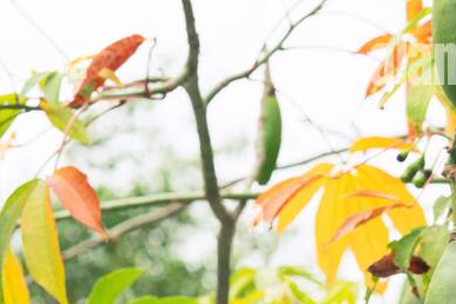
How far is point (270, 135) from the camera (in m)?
1.768
